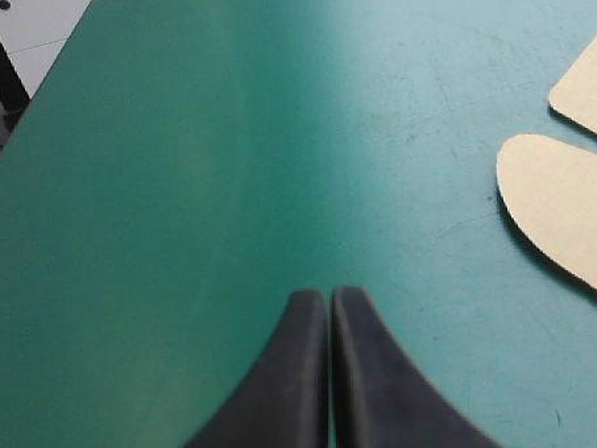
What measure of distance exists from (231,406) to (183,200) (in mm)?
366

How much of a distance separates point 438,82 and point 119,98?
10.63 inches

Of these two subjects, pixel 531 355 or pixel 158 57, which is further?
pixel 158 57

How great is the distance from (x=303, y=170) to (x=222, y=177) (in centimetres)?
5.7

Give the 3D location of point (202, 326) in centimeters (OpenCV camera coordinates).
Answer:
(-5.1, 5.4, 35.8)

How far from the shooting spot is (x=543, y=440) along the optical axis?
0.915 feet

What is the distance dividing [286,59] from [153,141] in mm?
140

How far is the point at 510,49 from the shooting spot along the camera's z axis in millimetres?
502

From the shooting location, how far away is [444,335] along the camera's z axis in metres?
0.324

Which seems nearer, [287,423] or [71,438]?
[287,423]

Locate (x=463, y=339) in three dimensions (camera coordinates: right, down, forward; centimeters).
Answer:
(8.0, 5.6, 32.1)

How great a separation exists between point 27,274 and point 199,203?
112 mm

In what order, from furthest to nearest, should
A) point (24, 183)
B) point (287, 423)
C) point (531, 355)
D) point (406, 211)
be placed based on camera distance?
point (24, 183) > point (406, 211) > point (531, 355) > point (287, 423)

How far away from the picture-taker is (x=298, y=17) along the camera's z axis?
613 millimetres

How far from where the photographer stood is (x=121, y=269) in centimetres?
40.2

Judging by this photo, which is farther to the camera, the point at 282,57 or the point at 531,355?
the point at 282,57

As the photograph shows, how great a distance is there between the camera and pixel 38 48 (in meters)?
1.610

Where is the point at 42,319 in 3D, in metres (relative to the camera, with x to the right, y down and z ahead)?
(-0.145, 0.054, 0.385)

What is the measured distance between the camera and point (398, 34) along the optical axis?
0.552m

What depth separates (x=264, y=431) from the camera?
0.249ft

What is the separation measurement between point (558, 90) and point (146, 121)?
313mm

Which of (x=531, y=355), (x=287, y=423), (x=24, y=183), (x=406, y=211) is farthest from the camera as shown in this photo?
(x=24, y=183)

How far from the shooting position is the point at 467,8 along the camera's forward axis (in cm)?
56.4
